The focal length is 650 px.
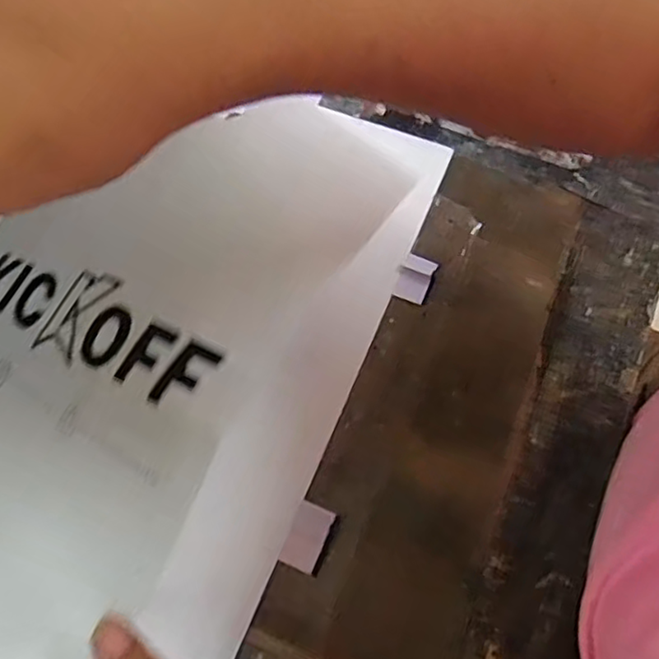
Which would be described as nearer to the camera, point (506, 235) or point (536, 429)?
point (536, 429)

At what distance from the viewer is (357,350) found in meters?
0.529

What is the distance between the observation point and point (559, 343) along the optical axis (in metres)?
0.520

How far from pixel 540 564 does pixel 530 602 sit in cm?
2.5

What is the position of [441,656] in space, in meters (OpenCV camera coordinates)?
(0.079, 0.219, 0.472)

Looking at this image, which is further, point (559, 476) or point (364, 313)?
point (364, 313)

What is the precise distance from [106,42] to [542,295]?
453 mm

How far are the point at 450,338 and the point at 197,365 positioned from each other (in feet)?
0.737

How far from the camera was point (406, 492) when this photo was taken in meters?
0.511

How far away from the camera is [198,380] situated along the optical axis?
0.405 metres

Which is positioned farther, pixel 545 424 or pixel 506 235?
pixel 506 235

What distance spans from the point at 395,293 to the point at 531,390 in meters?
0.136

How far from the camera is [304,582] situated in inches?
19.43

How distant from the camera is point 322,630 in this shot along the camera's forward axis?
48.5cm

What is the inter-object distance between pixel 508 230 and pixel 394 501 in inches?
9.58

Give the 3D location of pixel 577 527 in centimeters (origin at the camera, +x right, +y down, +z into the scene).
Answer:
(18.1, 14.2, 47.7)

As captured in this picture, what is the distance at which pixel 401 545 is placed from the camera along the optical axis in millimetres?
499

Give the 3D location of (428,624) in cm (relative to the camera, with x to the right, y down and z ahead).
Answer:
(7.2, 20.2, 48.1)

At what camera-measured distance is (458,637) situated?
47.5 cm

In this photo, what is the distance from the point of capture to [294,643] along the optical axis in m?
0.483

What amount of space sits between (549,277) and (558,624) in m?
0.257
